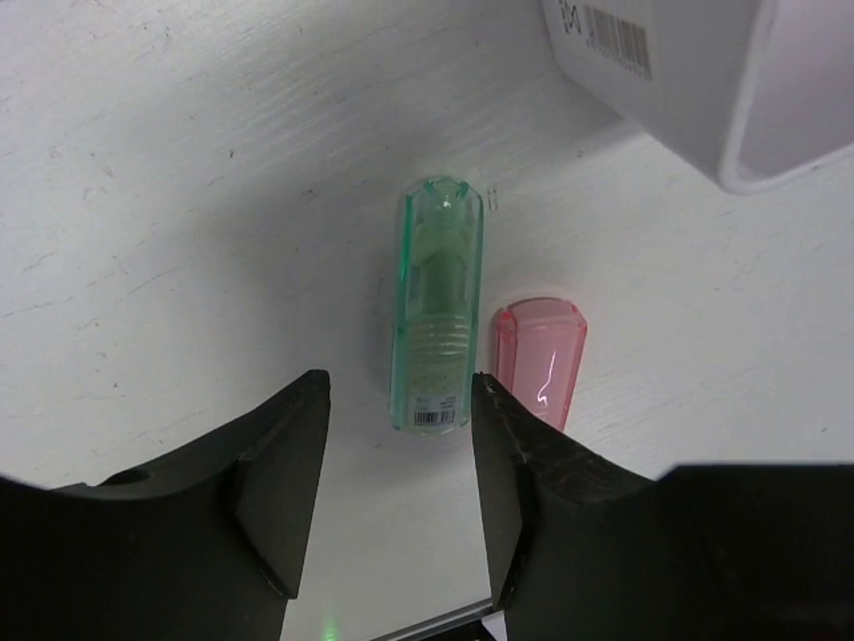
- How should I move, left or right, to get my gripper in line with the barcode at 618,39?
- Right
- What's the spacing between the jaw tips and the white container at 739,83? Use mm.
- 110 mm
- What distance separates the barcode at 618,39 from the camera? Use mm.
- 81 mm
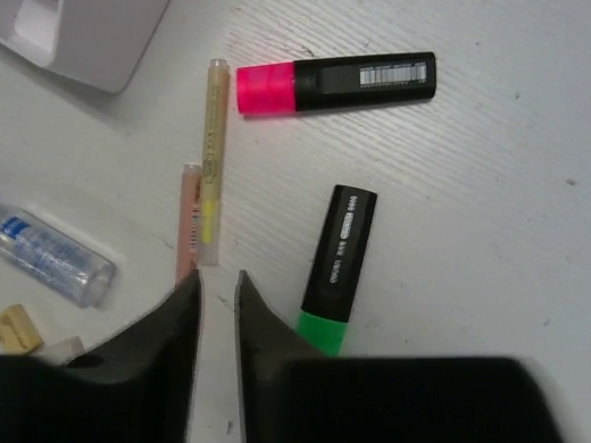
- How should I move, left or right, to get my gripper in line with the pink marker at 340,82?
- Right
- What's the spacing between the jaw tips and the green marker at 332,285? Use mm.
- 110 mm
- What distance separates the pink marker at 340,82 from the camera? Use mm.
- 233 mm
